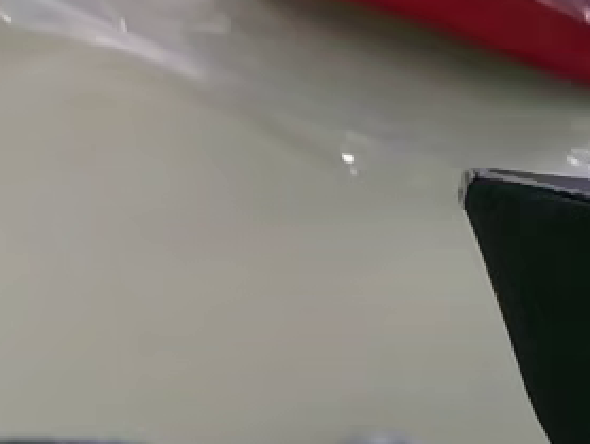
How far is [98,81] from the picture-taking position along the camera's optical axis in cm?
21.8

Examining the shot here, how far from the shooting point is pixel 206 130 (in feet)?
0.678

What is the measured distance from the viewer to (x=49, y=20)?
0.232m

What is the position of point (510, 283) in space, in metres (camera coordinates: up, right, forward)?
(-0.007, 0.023, 0.098)

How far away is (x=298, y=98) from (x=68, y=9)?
0.251 feet

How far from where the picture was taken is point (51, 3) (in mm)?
235

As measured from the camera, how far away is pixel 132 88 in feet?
0.709

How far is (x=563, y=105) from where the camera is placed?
208mm

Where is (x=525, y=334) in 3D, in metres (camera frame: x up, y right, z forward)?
(-0.012, 0.024, 0.095)

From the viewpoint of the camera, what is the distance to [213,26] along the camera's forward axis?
0.226 m

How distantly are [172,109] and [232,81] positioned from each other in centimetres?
1.7

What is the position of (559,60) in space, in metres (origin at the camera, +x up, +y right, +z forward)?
(0.039, 0.063, 0.211)

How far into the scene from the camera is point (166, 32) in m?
0.226

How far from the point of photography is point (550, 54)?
0.211 metres
